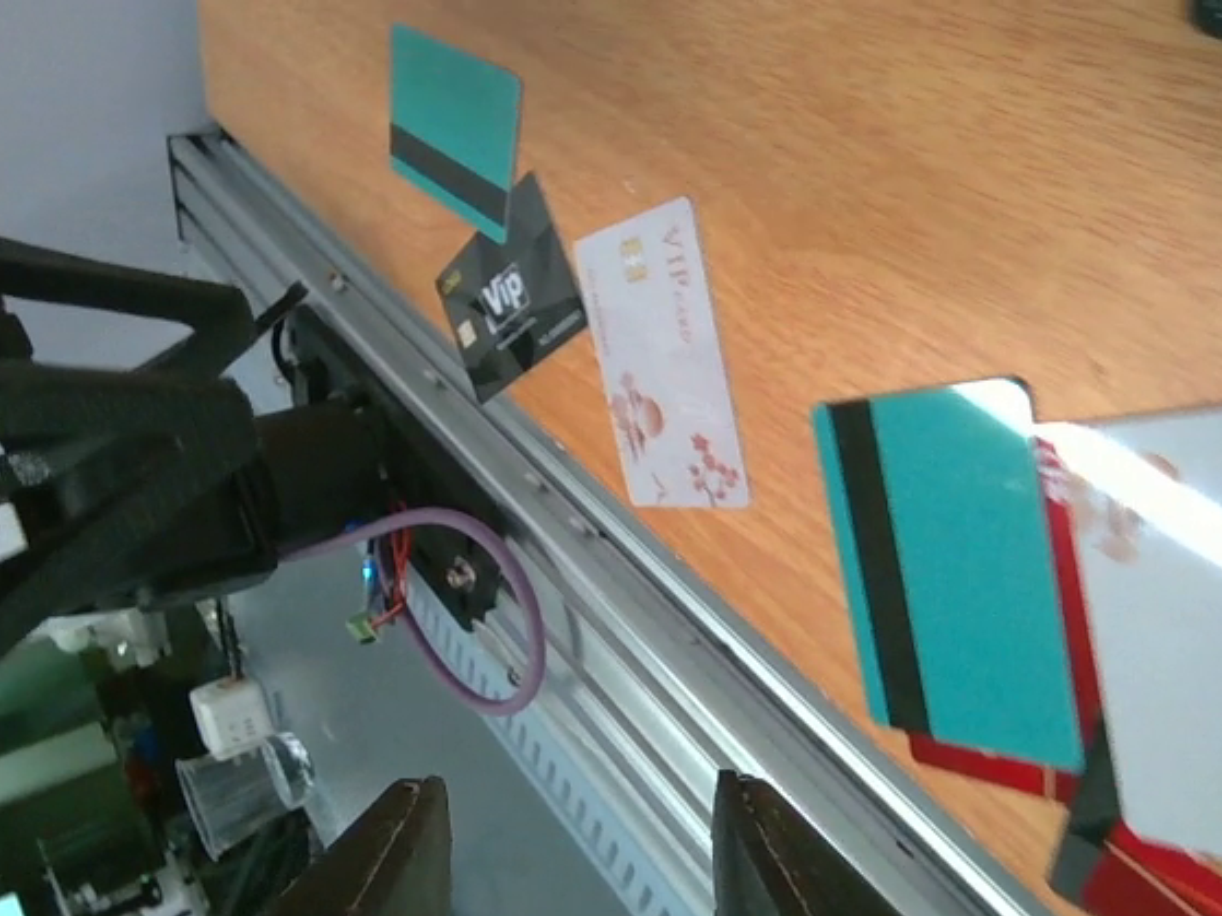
Q1. Figure out the length of the teal credit card at (938, 514). Roughly is fine.
A1. I'd say 8 cm.

Q2. Any idea how far the white card at (641, 278) is from the grey VIP card at (510, 296)? Roughly is fine.
A2. It's about 7 cm.

Q3. Give the depth of the teal credit card at (938, 514) relative to the camera. Roughly is fine.
A3. 19 cm or so.

Q4. If I'm looking through this camera, how far away is the grey VIP card at (510, 296)? Roughly is fine.
A4. It's 30 cm away.

